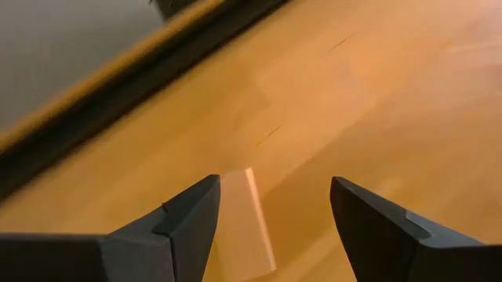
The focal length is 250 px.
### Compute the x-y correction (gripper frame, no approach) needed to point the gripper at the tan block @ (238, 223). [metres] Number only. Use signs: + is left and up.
[+0.020, -0.053]

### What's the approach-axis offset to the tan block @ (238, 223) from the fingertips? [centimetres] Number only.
4.5

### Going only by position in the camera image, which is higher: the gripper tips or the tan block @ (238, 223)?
the gripper tips

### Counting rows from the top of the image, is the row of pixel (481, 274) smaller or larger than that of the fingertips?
larger

